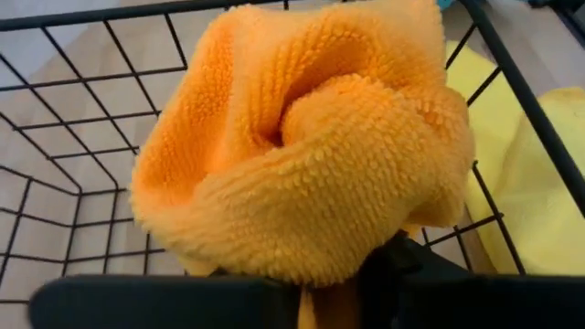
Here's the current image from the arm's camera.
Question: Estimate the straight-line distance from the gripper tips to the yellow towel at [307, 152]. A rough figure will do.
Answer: I'd put it at 0.05 m.

